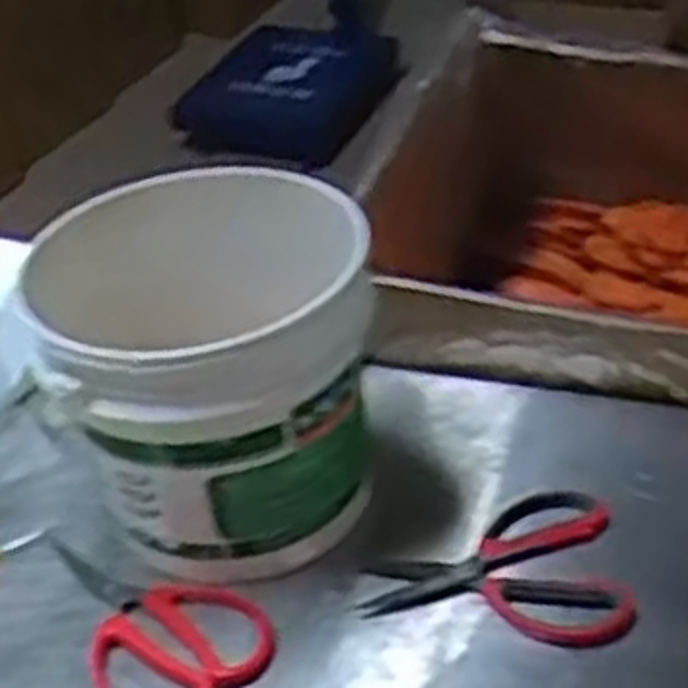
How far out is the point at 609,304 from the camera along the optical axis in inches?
45.73

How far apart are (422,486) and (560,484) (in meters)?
0.088

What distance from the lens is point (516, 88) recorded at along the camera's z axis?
1.112 metres

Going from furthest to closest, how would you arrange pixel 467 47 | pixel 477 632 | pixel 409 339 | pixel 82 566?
pixel 467 47, pixel 409 339, pixel 82 566, pixel 477 632

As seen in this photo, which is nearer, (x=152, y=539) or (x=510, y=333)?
(x=152, y=539)

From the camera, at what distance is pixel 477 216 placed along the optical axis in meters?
1.248

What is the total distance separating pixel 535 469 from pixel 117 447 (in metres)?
0.258

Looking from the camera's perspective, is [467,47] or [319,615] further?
[467,47]

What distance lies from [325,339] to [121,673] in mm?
222

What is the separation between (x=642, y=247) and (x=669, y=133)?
0.107m

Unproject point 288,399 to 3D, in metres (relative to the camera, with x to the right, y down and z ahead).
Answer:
(-0.029, 0.029, 0.675)

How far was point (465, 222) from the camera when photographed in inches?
49.55

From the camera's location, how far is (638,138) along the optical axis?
3.598 ft

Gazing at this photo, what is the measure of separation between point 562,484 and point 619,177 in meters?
0.454

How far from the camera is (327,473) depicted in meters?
0.732

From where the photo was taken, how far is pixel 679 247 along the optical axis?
1.128m

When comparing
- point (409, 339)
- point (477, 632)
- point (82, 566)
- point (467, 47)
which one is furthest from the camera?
point (467, 47)

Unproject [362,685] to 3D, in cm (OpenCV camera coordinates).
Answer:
(1.0, 18.5, 68.8)

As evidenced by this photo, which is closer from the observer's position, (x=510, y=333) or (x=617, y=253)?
(x=510, y=333)

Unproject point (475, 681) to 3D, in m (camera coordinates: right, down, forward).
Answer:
(0.070, 0.179, 0.673)

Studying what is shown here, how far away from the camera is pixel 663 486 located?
769 mm

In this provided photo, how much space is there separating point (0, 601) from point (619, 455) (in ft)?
1.263

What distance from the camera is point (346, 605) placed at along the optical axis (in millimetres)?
733
